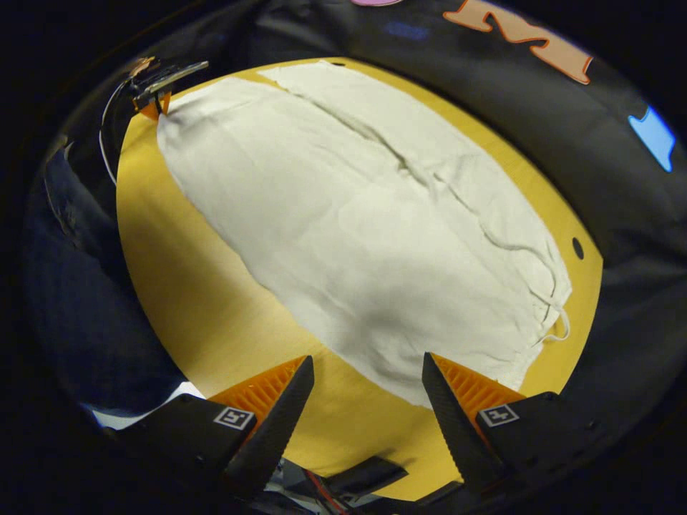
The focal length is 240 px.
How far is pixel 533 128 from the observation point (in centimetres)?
30.0

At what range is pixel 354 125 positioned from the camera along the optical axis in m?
0.291

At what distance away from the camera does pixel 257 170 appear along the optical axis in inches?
9.68

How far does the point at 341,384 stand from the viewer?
17.4cm

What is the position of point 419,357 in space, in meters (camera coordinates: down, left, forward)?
(0.103, -0.067, 0.182)

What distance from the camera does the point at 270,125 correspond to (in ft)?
0.934

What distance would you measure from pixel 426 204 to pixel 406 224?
4.5 centimetres

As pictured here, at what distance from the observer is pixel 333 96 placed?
0.326 meters

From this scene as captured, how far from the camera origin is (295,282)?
202mm

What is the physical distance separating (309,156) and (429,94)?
1.435 ft

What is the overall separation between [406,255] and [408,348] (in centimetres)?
10.1

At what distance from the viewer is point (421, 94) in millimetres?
401

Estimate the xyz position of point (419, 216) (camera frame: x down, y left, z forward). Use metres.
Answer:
(-0.052, -0.083, 0.240)

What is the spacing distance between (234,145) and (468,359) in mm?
415

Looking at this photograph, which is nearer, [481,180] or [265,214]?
[265,214]

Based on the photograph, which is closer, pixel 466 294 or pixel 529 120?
pixel 466 294

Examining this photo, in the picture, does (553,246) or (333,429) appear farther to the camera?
(553,246)

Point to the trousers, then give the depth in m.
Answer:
(367, 215), 0.233 m
